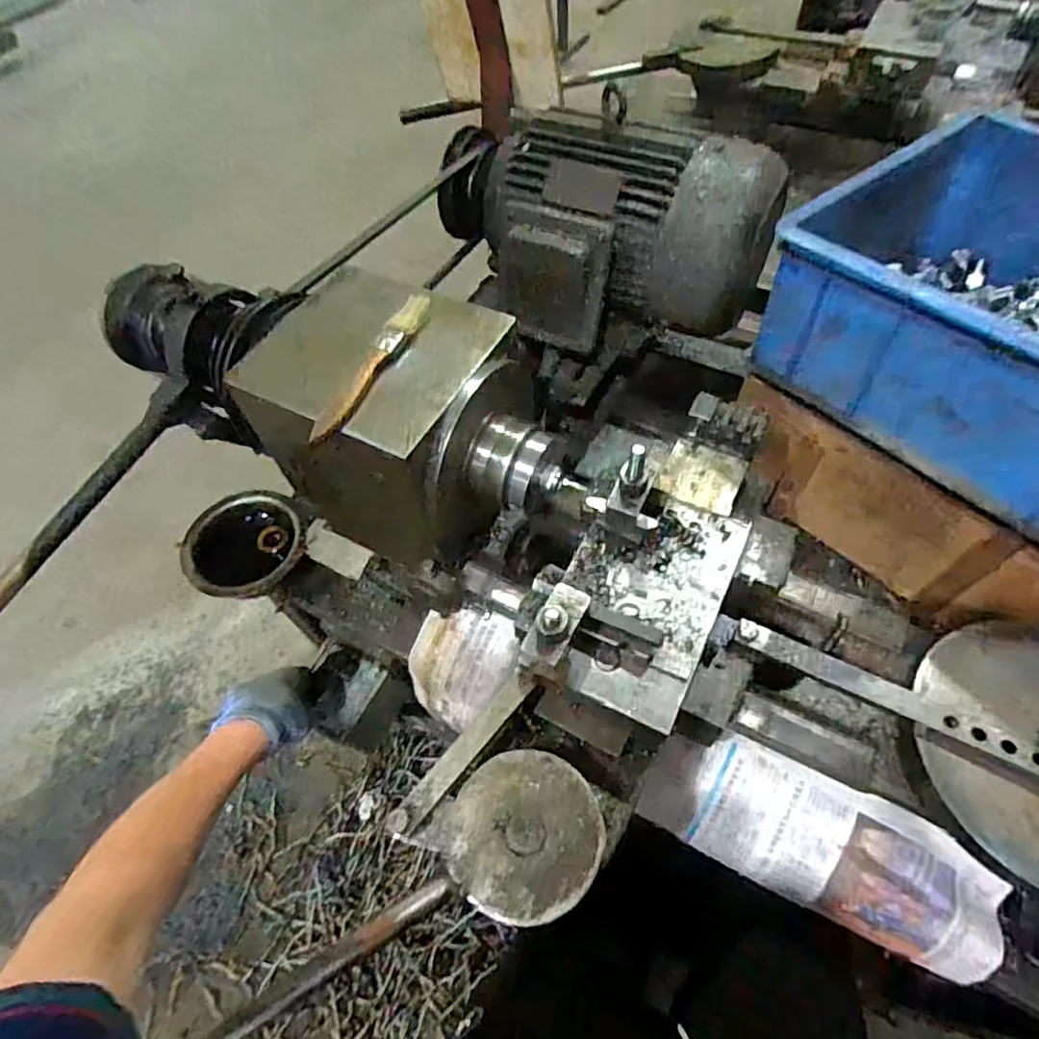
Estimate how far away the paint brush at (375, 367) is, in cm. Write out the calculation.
Edges: (428, 294), (310, 444)
Actual span parallel to the image plane ~ 14.1 cm
Apparent span = sqrt((428 - 310)**2 + (444 - 294)**2) = 191 px
Focal length ~ 600 px
Depth = focal length * actual span / apparent span = 600 * 14.1 / 191 = 44.3 cm
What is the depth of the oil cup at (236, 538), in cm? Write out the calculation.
Edges: (180, 545), (306, 545)
Actual span parallel to the image plane ~ 14.1 cm
Apparent span = 306 - 180 = 126 px
Depth = focal length * actual span / apparent span = 600 * 14.1 / 126 = 67.1 cm
